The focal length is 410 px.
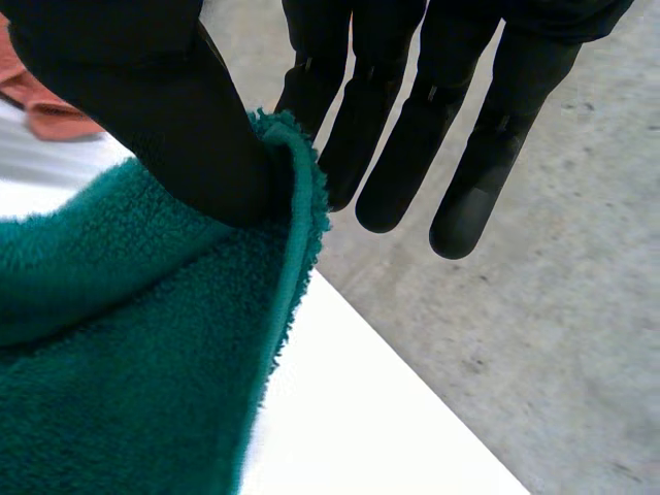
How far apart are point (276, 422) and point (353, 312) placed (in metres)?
0.321

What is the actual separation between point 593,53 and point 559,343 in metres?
0.382

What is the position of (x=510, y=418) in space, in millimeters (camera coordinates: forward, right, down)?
(546, 250, 236)

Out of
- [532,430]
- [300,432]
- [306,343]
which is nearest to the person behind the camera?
[300,432]

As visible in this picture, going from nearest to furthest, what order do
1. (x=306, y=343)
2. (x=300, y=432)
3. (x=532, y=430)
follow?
(x=300, y=432), (x=306, y=343), (x=532, y=430)

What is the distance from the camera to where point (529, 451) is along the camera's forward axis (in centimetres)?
53.6

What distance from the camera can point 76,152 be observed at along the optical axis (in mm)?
392

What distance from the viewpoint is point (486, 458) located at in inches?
20.57

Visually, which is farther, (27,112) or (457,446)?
(457,446)

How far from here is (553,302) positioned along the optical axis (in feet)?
1.744

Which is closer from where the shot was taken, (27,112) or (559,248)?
(27,112)

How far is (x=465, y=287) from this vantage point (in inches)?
22.62

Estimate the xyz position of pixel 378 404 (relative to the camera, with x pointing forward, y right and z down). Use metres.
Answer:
(0.429, 0.056, 0.170)

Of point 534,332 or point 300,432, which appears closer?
point 300,432

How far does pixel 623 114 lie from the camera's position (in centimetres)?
50.9

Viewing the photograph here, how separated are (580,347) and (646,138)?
0.273 metres

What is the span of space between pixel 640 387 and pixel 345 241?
425mm

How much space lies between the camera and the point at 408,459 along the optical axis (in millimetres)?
385

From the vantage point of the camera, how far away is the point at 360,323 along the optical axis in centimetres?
59.9

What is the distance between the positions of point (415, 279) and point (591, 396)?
0.871ft

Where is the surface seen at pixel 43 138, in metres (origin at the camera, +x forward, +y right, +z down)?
(0.366, -0.257, -0.096)

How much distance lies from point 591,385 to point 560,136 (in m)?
0.324

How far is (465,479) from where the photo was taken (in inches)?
17.03
